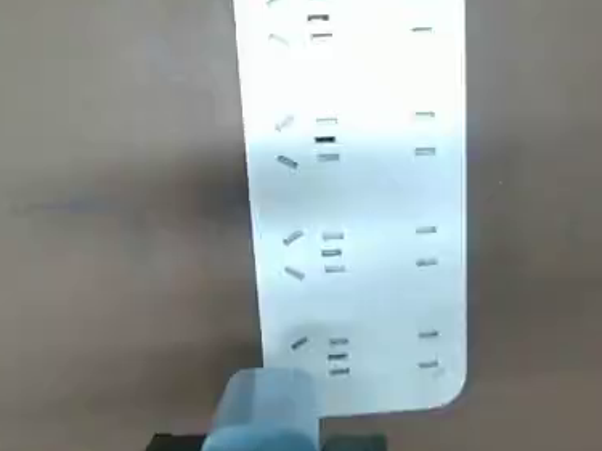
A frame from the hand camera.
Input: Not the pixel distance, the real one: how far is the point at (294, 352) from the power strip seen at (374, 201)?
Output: About 2.6 inches, straight-line.
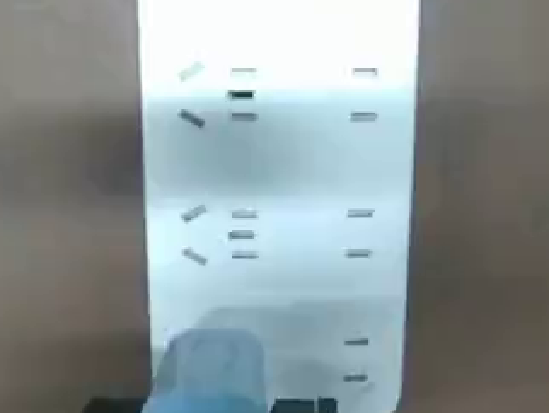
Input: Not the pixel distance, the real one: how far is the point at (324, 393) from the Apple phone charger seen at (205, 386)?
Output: About 3.6 inches, straight-line.
